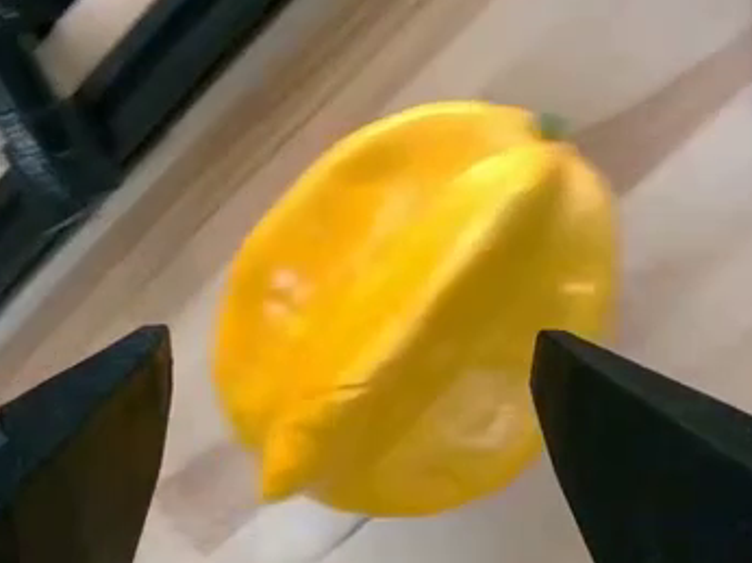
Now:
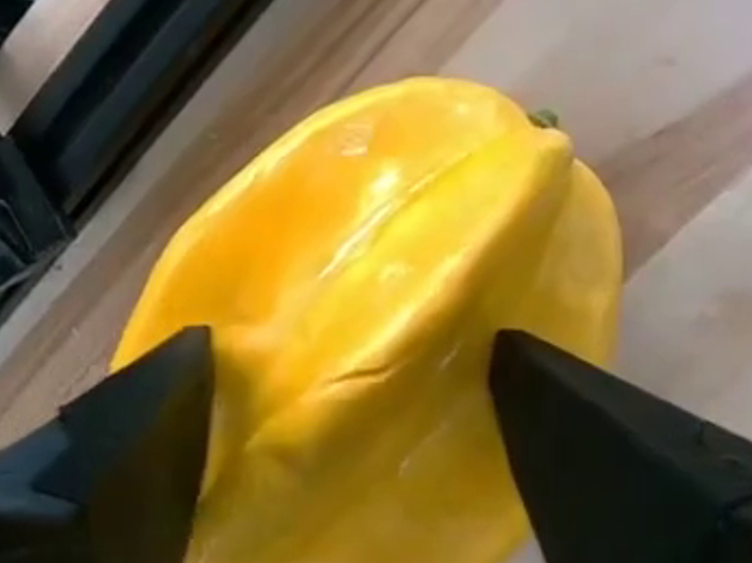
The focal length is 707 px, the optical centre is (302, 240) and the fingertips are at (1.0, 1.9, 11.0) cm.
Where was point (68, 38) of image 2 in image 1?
[120, 25]
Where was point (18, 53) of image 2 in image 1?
[72, 34]
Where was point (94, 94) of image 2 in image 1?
[143, 69]
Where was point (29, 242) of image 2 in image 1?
[82, 188]
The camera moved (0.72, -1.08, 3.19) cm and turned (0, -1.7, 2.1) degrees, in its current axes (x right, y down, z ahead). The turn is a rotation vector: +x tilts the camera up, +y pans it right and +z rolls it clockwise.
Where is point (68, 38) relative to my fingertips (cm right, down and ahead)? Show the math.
Same point in image 1: (120, 25)
Lens distortion: small
Corrected for the turn = (120, 25) rotated by (0, 1.7, -2.1) degrees = (135, 33)
Disparity in x = 135 − 68 = 67 px
Pixels from centre = 135 − 302 = -167 px
Depth = (focal length × move right − pixels from centre × move ahead) ÷ disparity = (707 × 0.72 − (-167) × 3.19) ÷ 67 = (509.04 − (-532.73)) ÷ 67 = 1041.77 ÷ 67 = 15.5 cm
Right of the camera = (x − centre x) × depth ÷ focal length = (68 − 302) × 15.5 ÷ 707 = -5.1 cm
Down from the camera = (y − centre y) × depth ÷ focal length = (38 − 240) × 15.5 ÷ 707 = -4.4 cm
From the fingertips = (right, down, depth) − fingertips = (-5.1, -4.4, 15.5) − (1.0, 1.9, 11.0) = (-6.1, -6.3, 4.5) cm
Between the fingers? no
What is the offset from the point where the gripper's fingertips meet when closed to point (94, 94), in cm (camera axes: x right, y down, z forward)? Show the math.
Same point in image 1: (143, 69)
Lens distortion: small
Corrected for the turn = (143, 69) rotated by (0, 1.7, -2.1) degrees = (159, 76)
Disparity in x = 159 − 94 = 65 px
Pixels from centre = 159 − 302 = -143 px
Depth = (focal length × move right − pixels from centre × move ahead) ÷ disparity = (707 × 0.72 − (-143) × 3.19) ÷ 65 = (509.04 − (-456.17)) ÷ 65 = 965.21 ÷ 65 = 14.8 cm
Right of the camera = (x − centre x) × depth ÷ focal length = (94 − 302) × 14.8 ÷ 707 = -4.4 cm
Down from the camera = (y − centre y) × depth ÷ focal length = (94 − 240) × 14.8 ÷ 707 = -3.1 cm
From the fingertips = (right, down, depth) − fingertips = (-4.4, -3.1, 14.8) − (1.0, 1.9, 11.0) = (-5.4, -5.0, 3.8) cm
Between the fingers? no
